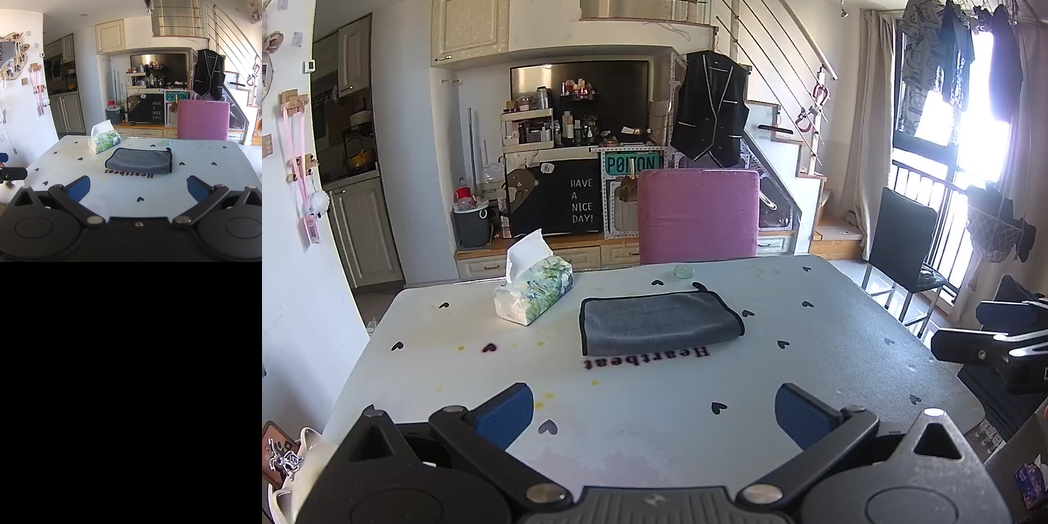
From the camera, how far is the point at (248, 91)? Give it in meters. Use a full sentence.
The depth at the point at (248, 91) is 1.69m.
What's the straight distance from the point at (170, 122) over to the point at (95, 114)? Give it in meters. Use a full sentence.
The real-world distance between the point at (170, 122) and the point at (95, 114) is approximately 1.27m.
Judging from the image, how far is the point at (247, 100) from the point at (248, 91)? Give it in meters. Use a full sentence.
Between the point at (247, 100) and the point at (248, 91), the distance is 0.14m.
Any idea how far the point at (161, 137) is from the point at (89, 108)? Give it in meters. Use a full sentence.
The segment joining the point at (161, 137) and the point at (89, 108) has a length of 1.31m.
